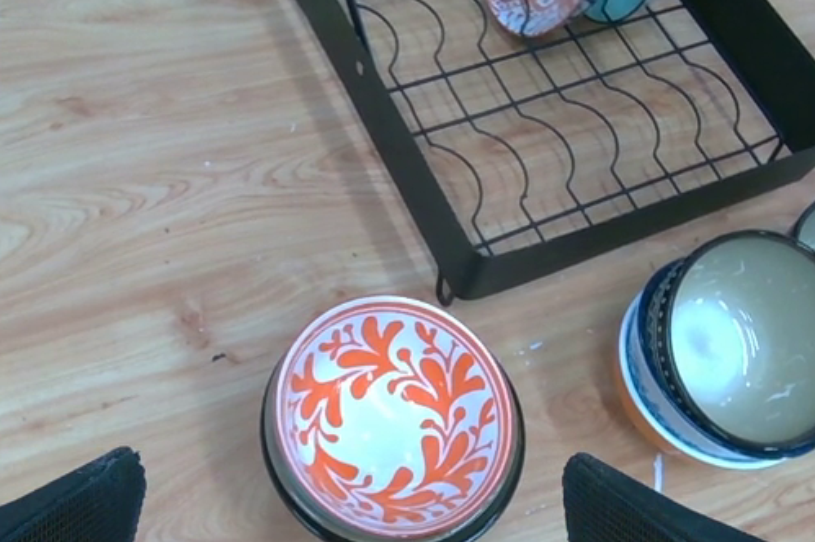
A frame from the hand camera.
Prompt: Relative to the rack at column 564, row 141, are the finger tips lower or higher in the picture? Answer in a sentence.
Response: In the picture, the finger tips appear lower than the rack at column 564, row 141.

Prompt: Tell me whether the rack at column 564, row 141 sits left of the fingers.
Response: no

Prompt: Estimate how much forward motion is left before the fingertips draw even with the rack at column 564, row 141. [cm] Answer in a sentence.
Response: The fingertips would draw level with the rack at column 564, row 141 after a forward move of 34.4 centimeters.

